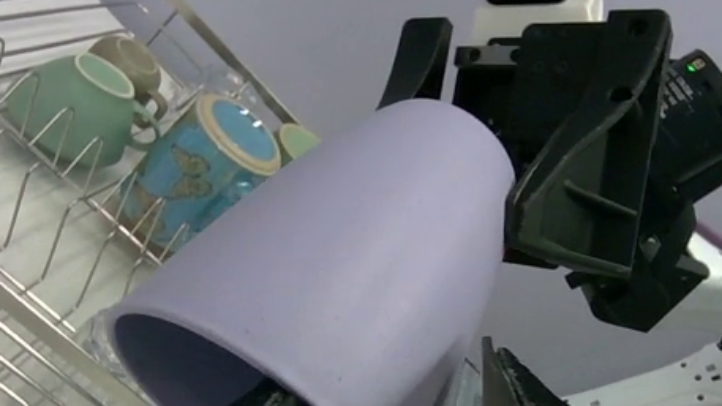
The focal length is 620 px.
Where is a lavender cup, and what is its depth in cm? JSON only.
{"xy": [340, 286], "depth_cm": 12.7}
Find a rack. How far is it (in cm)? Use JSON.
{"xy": [29, 247], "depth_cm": 45.4}
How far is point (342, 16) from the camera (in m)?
0.731
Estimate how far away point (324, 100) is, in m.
0.776
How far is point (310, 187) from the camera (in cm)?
14.7
